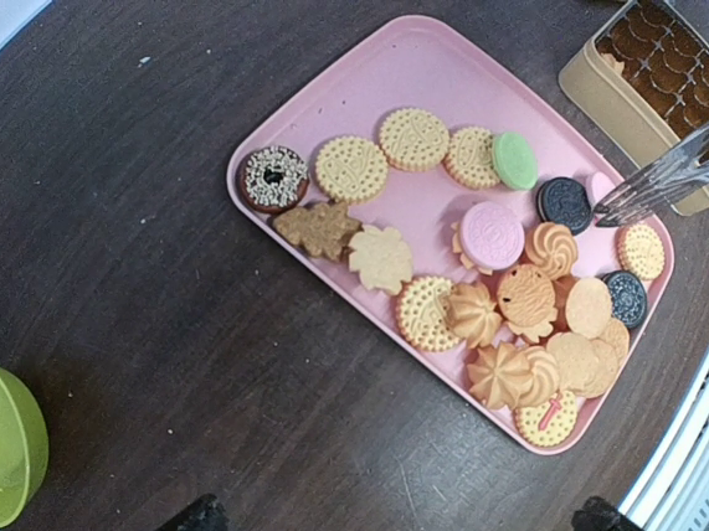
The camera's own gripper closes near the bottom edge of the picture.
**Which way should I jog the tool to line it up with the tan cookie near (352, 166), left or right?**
left

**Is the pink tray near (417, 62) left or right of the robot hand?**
right

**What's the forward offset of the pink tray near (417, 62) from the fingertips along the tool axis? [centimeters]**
27.7

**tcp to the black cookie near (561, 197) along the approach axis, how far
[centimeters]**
23.0

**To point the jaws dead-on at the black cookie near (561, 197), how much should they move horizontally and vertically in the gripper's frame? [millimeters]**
right by 117, up by 46

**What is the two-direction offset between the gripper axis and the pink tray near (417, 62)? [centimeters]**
right by 1.2, up by 14.5

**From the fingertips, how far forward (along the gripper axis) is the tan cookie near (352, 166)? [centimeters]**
21.0

